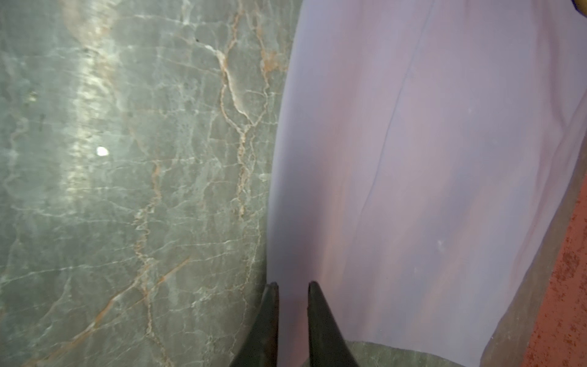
The end effector points straight at the lavender cloth at pixel column 433, row 117 after shifting 0.131 m to the right and 0.049 m up.
Along where the gripper points, the separation between its tips and the lavender cloth at pixel column 433, row 117 is 0.126 m.
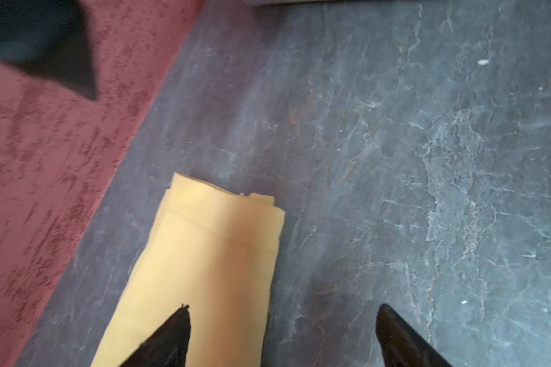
Along where the gripper points, the separation between its tips and the cloth at pixel column 204, row 265 is 0.100 m.
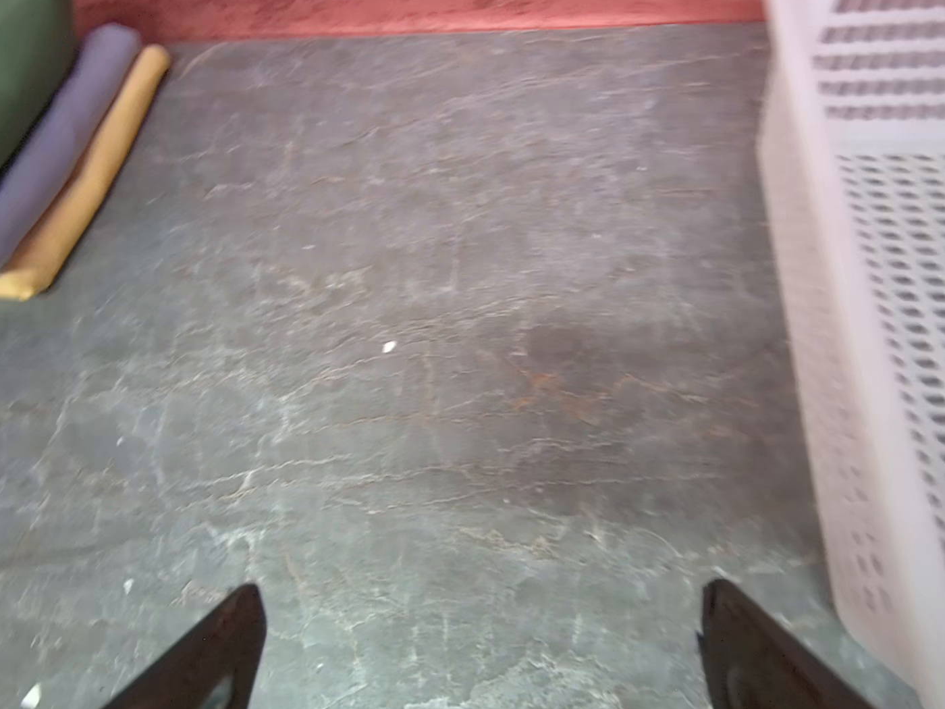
Along where the gripper points, the separation between its tips and the white basket at pixel column 944, row 147 is 0.245 m.
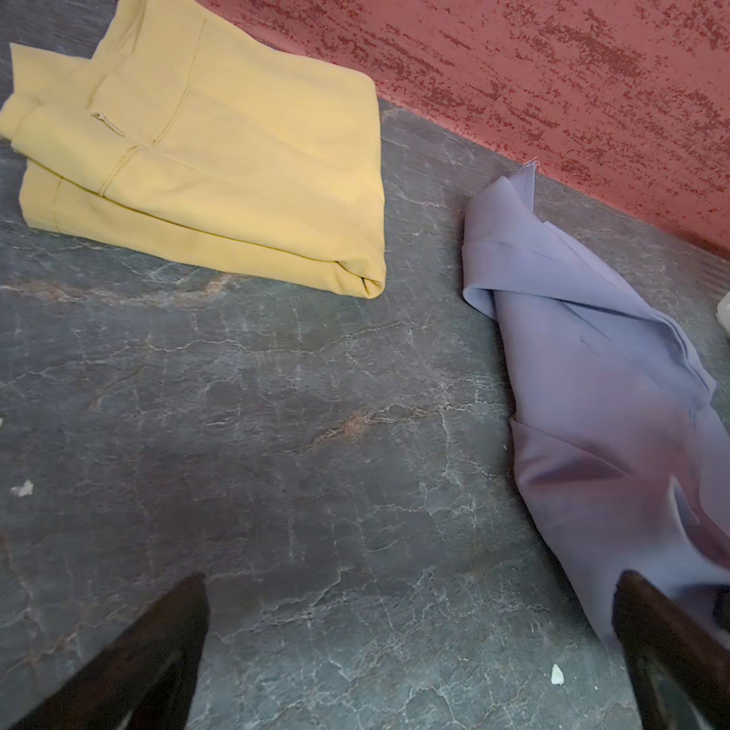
Along where the gripper points, the separation between its tips and the yellow skirt at pixel column 198, row 143 is 0.226 m.
